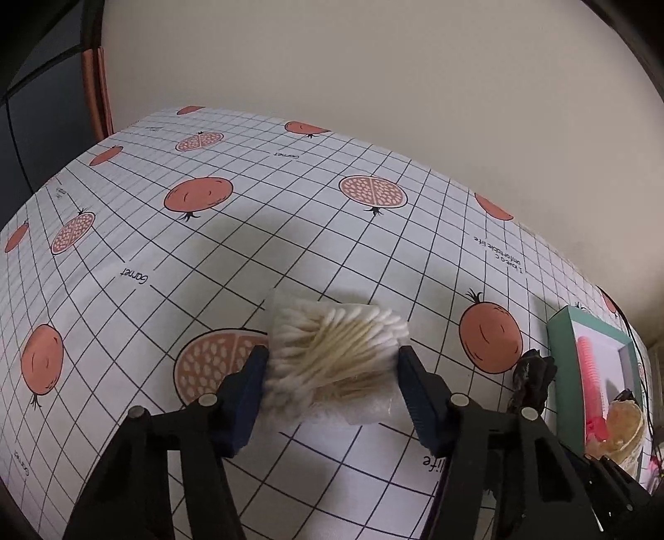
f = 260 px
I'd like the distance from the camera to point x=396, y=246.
206 mm
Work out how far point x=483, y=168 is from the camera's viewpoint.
304 mm
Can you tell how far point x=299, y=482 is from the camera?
100 mm
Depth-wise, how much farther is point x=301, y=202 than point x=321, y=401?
114 mm
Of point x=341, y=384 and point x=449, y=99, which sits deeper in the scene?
Point x=449, y=99
